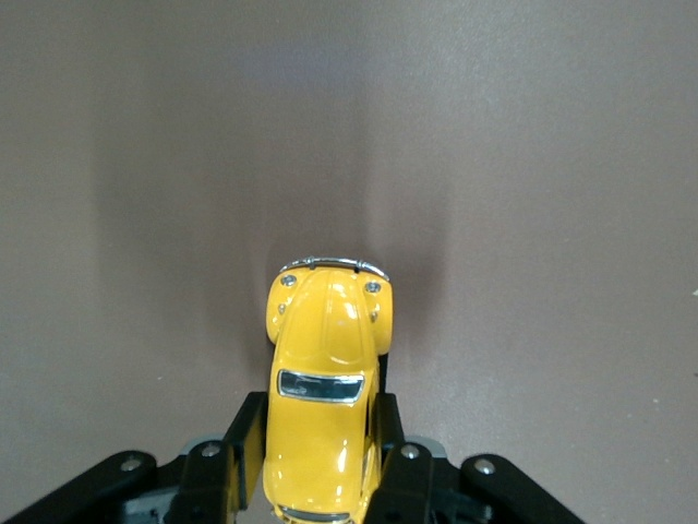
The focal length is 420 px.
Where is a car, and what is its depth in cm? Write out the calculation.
Position in the image: (326, 389)
Opposite edges: (269, 389), (378, 391)
Apparent span = √((378 - 269)² + (391 - 389)²) = 109 px
Real span ≈ 3.8 cm
Distance from the camera = focal length × real span / apparent span = 420 × 3.8 / 109 = 14.6 cm
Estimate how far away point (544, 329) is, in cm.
16.8
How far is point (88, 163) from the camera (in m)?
0.168
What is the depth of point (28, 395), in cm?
18.2
